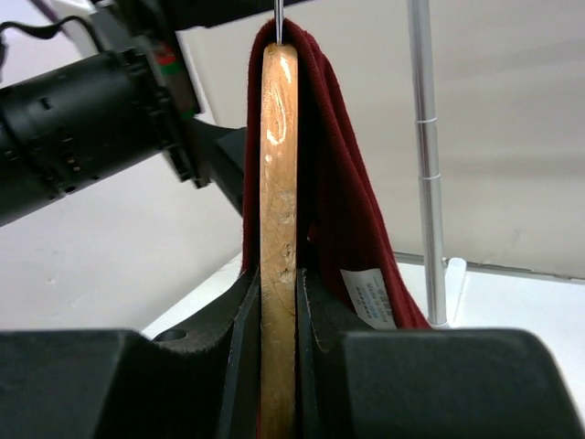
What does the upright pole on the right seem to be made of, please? The upright pole seems to be made of shiny, silvery metal.
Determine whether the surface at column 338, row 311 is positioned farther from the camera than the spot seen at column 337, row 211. no
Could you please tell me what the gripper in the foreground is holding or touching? A wooden hanger with dark red fabric
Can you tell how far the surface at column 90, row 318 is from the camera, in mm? Relative to the camera, the surface at column 90, row 318 sits at a depth of 691 mm.
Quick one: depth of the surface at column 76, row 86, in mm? The surface at column 76, row 86 lies at roughly 167 mm from the camera.
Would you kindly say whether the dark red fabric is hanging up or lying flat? Hanging up
